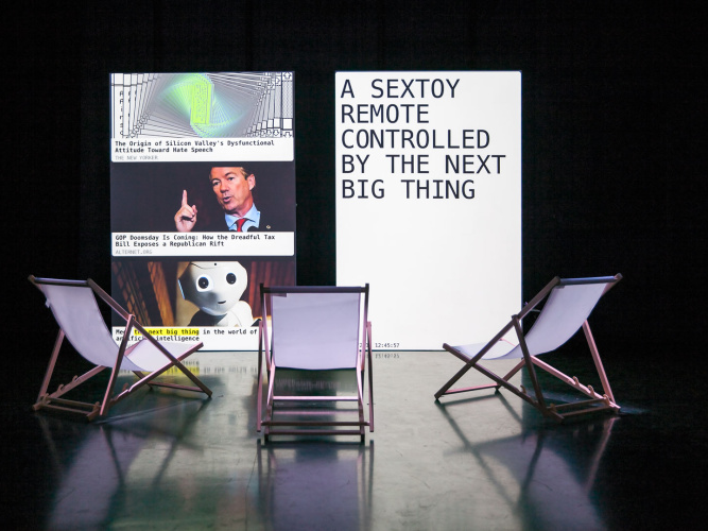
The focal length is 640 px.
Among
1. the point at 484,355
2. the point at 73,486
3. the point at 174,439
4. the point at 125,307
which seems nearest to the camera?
the point at 73,486

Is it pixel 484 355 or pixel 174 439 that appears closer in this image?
pixel 174 439

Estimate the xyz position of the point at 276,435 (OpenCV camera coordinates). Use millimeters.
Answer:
(-386, 848, 3178)

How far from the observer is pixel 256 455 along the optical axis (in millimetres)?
2872

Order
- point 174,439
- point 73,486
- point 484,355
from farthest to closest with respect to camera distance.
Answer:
point 484,355 > point 174,439 > point 73,486

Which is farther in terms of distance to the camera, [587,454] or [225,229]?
[225,229]

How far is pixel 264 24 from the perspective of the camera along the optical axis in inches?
226

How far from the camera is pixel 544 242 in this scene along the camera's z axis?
18.8ft

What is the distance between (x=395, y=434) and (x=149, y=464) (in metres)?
1.16

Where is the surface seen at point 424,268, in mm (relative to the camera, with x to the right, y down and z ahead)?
(613, 23, 5572)

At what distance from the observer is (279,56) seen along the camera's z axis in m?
5.74

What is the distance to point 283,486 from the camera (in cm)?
249

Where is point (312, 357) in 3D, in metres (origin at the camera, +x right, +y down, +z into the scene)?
(-0.22, 0.48, 3.36)

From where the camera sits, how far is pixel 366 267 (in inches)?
221

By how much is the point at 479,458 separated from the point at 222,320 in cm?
321

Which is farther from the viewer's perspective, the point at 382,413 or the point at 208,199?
the point at 208,199

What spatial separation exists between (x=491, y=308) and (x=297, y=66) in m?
2.77

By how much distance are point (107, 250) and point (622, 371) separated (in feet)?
14.7

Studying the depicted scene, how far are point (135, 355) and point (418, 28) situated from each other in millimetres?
3800

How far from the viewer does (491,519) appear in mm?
2202

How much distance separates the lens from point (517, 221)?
5.57 m

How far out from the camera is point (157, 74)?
558cm

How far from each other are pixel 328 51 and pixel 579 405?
3.76 meters
